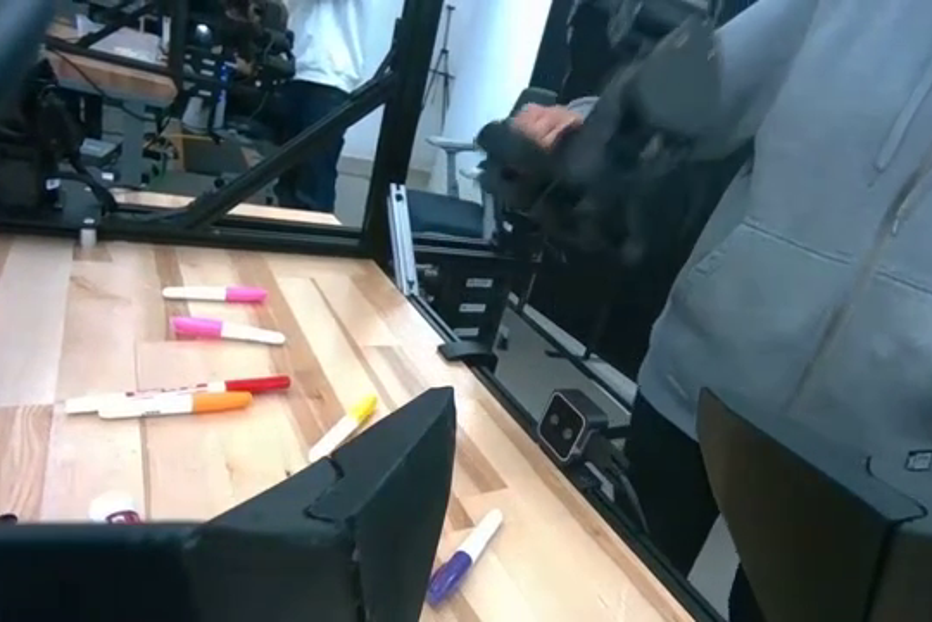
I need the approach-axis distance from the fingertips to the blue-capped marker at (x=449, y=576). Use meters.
0.15 m.
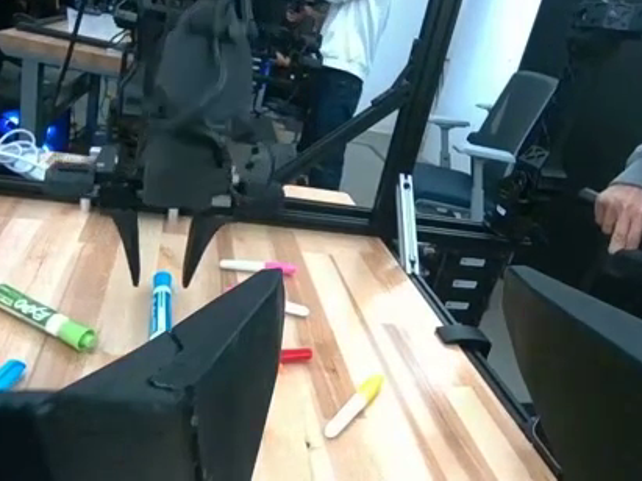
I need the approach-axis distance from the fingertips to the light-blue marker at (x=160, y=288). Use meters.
0.34 m.
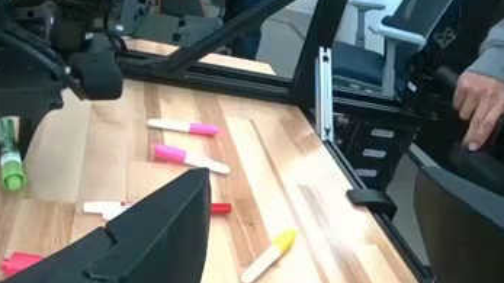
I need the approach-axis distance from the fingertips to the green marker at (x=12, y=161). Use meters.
0.28 m.
